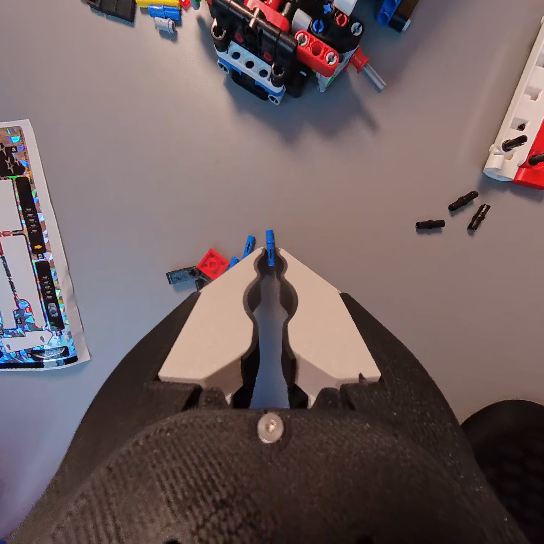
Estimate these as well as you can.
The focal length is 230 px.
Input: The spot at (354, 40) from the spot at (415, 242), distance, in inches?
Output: ~5 inches
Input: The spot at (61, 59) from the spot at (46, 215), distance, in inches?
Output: ~4 inches
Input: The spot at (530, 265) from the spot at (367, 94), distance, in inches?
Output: ~6 inches
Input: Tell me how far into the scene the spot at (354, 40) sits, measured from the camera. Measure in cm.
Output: ~11 centimetres
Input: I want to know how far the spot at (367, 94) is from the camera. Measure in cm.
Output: ~14 centimetres
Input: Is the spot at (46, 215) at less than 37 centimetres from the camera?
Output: Yep
